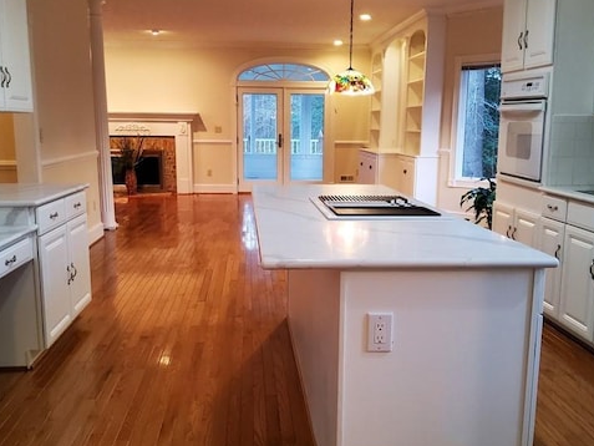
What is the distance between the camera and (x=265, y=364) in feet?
9.45

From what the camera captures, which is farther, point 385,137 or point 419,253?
point 385,137

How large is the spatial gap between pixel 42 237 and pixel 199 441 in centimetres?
141

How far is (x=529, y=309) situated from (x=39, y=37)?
14.1ft

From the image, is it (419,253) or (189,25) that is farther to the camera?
(189,25)

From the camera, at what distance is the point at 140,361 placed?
289 centimetres

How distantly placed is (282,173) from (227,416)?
25.1 feet

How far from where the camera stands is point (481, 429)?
1.71m

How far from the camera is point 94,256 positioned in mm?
5164

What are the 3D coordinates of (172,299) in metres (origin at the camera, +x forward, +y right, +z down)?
(3.91, -0.92, 0.56)

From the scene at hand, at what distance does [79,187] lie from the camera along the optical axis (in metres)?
3.31

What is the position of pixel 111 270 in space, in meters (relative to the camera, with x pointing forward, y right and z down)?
(4.65, -1.63, 0.42)

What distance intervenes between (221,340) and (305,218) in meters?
1.28

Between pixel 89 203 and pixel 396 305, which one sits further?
pixel 89 203

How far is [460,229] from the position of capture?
6.64ft

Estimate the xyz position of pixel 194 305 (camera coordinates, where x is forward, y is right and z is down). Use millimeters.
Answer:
(3783, -728, 590)

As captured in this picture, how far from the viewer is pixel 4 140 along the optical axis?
18.2 feet

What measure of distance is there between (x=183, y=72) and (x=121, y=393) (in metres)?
7.66

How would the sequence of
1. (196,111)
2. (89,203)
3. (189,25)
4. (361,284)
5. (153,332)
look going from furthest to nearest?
(196,111) → (189,25) → (89,203) → (153,332) → (361,284)

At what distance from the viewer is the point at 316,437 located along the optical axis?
6.94 feet

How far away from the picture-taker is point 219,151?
961 centimetres

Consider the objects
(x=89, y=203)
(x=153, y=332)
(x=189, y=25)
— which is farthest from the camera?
(x=189, y=25)

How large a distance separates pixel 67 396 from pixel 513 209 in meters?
3.02
